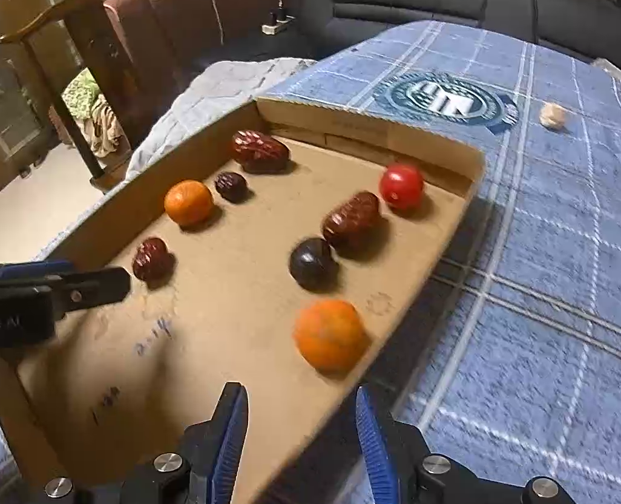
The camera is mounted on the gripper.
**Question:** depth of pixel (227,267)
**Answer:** 0.216 m

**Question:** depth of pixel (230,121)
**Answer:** 0.293 m

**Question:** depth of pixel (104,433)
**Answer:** 0.152 m

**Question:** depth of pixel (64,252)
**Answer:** 0.213 m

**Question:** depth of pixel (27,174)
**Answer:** 2.191 m

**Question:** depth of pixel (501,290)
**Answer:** 0.188 m

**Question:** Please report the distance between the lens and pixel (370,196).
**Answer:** 0.214 m

